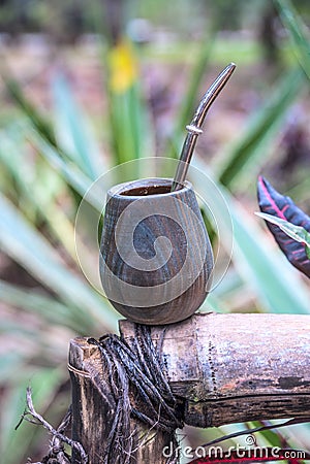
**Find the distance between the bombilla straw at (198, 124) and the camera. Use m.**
Looking through the camera, the bombilla straw at (198, 124) is about 0.65 m away.

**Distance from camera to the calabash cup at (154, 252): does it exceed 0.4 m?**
yes

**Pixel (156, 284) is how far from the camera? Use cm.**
Relative to the camera, pixel (156, 284) sits at a depth of 65 cm.

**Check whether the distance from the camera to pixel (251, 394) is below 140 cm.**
yes

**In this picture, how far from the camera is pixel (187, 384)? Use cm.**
Pixel (187, 384) is at a depth of 64 cm.

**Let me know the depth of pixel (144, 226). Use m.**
Pixel (144, 226) lies at roughly 0.64 m from the camera.

